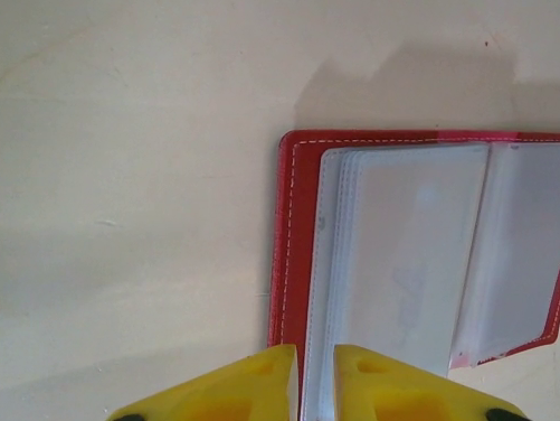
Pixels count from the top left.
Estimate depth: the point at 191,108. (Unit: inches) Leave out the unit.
4.3

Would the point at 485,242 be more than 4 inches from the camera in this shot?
Yes

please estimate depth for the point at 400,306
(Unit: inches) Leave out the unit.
5.8

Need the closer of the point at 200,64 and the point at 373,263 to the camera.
point at 200,64

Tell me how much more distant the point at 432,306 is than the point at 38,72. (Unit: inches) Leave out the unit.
2.5

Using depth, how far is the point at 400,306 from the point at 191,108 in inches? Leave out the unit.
3.7

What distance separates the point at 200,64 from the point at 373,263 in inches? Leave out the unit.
3.0

